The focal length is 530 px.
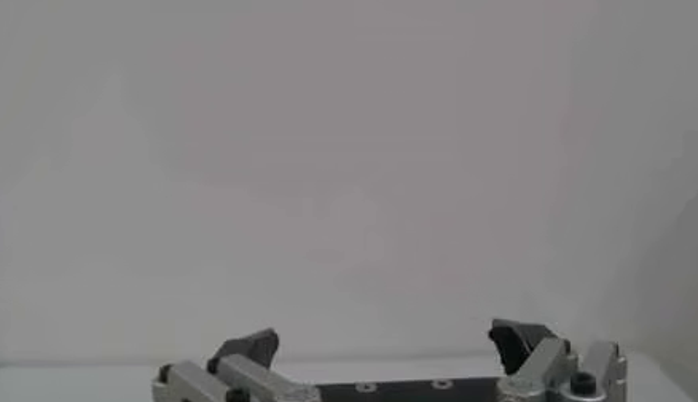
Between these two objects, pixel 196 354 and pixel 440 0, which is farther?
pixel 196 354

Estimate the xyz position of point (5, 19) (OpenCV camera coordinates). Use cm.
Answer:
(-33.5, -17.6, 51.7)

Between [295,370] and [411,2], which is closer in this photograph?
[411,2]

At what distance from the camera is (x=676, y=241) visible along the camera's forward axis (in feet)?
1.72

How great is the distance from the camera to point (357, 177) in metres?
0.53

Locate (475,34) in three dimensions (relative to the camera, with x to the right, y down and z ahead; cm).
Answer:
(11.8, -15.4, 49.0)

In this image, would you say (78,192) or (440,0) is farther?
(78,192)

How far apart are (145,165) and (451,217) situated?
0.32m

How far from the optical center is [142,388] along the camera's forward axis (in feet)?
1.73

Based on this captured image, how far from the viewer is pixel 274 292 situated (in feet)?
1.83

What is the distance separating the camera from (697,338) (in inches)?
21.41

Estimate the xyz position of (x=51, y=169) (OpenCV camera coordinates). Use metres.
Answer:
(-0.309, -0.032, 0.549)

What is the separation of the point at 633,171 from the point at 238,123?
0.39 m

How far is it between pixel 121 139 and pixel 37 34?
126 mm

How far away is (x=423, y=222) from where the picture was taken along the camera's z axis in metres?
0.53

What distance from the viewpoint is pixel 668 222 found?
52.0 cm

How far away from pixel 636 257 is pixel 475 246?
166mm

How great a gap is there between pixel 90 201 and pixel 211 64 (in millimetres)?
197

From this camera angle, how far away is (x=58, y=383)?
1.793 ft

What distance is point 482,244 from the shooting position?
0.54 metres

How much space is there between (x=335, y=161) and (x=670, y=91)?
326 mm
